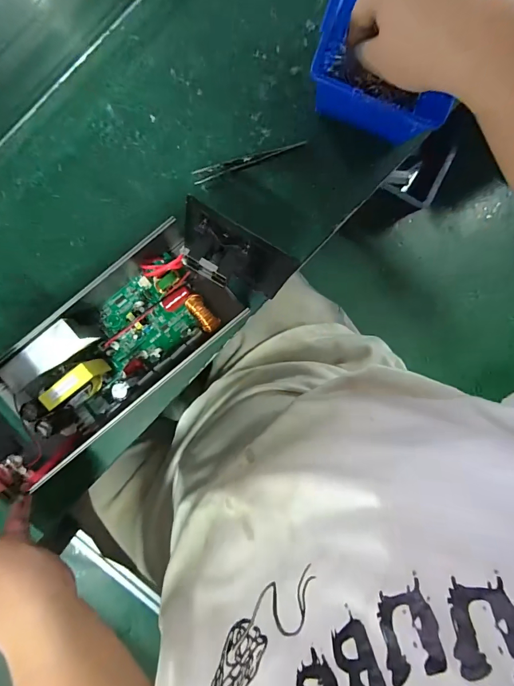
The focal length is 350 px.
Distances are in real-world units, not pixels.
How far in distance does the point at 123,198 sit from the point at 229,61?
16.8cm

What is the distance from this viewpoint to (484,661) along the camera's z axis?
0.146 metres

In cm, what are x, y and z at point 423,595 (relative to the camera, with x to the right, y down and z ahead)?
(8.2, 12.4, 17.4)

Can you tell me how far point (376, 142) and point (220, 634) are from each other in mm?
437

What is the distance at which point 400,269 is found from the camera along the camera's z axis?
1.159 metres

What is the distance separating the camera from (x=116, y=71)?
1.111ft

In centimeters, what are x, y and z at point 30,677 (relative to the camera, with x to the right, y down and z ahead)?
(-16.7, 24.6, 26.1)

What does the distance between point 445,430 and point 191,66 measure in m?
0.390

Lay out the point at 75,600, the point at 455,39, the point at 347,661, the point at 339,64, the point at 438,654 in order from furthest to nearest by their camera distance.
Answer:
the point at 339,64 → the point at 75,600 → the point at 455,39 → the point at 347,661 → the point at 438,654

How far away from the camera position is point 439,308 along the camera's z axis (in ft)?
3.580

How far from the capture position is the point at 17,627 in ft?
0.852

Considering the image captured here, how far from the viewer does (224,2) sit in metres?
0.340

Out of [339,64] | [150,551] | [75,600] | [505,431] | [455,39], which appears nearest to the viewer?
[505,431]

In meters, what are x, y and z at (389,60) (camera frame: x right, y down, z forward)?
(0.102, -0.217, 0.272)

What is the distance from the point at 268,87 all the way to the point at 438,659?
0.439 meters

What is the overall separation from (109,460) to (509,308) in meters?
1.011

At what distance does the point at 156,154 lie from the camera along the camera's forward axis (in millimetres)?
344

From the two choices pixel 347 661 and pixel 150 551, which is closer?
pixel 347 661

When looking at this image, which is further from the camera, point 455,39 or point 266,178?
point 266,178

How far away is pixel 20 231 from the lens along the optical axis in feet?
1.127

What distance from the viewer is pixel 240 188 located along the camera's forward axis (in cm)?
35.0

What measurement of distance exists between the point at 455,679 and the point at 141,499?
431 mm
